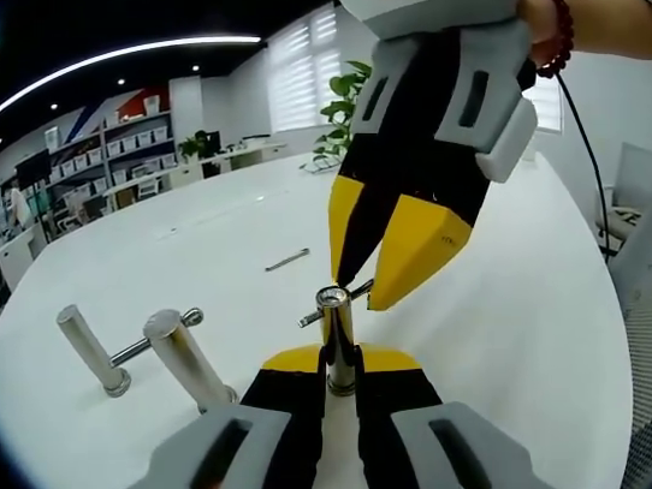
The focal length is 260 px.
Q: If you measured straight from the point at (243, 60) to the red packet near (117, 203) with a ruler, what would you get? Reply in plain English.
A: I can't see the red packet here.
Q: Next: the point at (152, 324) or the point at (438, 306), which is closer to the camera? Reply in plain English.
A: Measured from the camera, the closer of the point at (152, 324) and the point at (438, 306) is the point at (152, 324).
Q: Point to a cotter pin.
A: (327, 309)
Q: Check whether the distance from the camera to the upright pin near (337, 337) exceeds 4 centimetres. Write 1 for yes and 0 for no.
A: 1
